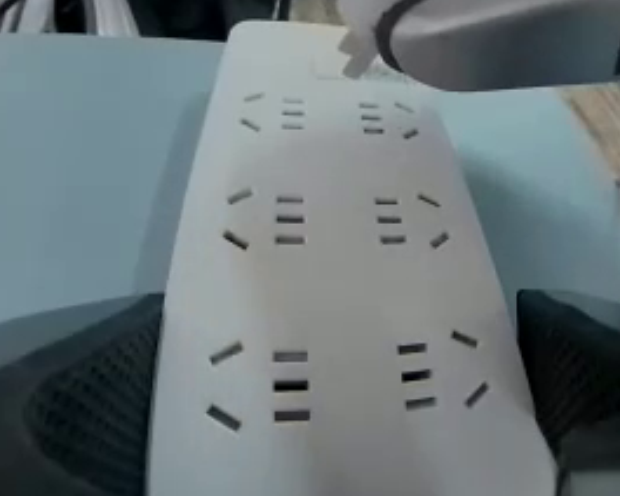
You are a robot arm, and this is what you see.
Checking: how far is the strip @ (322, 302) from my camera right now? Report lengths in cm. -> 10.1
